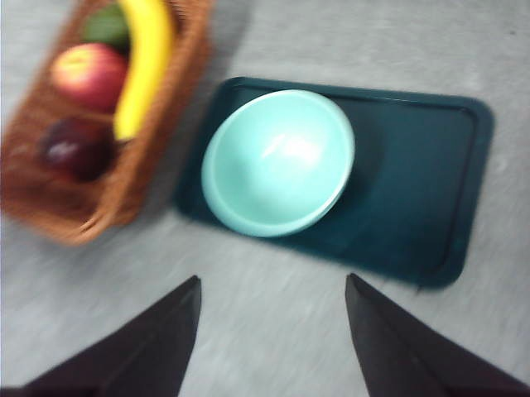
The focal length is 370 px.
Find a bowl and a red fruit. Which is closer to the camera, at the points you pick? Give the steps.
Bowl: at (278, 160), depth ≈ 35.1 cm
Red fruit: at (89, 75), depth ≈ 38.8 cm
Comparison: 35.1 < 38.8
Closer to the camera: bowl
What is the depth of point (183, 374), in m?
0.11
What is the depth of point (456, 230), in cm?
28.4
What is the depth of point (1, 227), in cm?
45.0
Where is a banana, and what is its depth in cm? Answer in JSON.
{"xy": [142, 65], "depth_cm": 38.1}
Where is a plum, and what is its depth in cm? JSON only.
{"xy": [75, 149], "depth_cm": 37.4}
